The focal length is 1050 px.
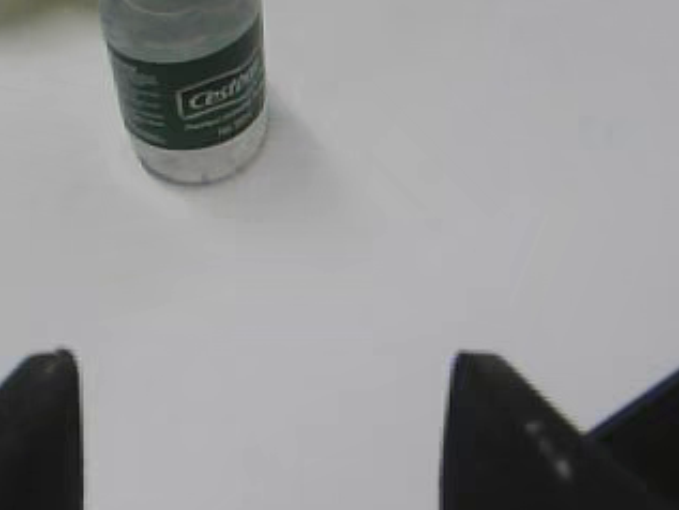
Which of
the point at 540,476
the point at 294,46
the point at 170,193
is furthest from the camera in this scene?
the point at 294,46

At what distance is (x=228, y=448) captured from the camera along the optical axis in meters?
0.367

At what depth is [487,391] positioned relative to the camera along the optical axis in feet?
0.358

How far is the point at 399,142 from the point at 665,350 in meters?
0.130

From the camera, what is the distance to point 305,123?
45.1 cm

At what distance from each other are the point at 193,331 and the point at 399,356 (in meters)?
0.076

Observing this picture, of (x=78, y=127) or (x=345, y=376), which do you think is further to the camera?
(x=78, y=127)

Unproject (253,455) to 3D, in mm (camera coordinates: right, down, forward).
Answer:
(-30, 68, 366)

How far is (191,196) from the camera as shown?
0.428m

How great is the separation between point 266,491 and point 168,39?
0.157 meters

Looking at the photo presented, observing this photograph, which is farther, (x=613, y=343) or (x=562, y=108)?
(x=562, y=108)

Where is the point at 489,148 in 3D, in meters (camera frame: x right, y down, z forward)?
(0.062, -0.044, 0.445)

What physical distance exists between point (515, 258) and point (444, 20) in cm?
13.4

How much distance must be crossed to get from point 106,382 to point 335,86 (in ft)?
0.552

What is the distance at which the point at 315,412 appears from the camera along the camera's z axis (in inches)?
14.79

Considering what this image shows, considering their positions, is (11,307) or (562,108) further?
(562,108)

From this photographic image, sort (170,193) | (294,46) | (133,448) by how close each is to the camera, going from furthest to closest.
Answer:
(294,46) > (170,193) > (133,448)

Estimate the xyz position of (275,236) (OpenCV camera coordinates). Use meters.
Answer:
(-0.025, -0.007, 0.417)

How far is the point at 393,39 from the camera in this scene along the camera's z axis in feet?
1.579

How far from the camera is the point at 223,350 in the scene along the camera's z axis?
388 millimetres

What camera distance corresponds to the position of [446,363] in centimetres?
38.8

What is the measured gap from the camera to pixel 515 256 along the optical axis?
41.4 cm
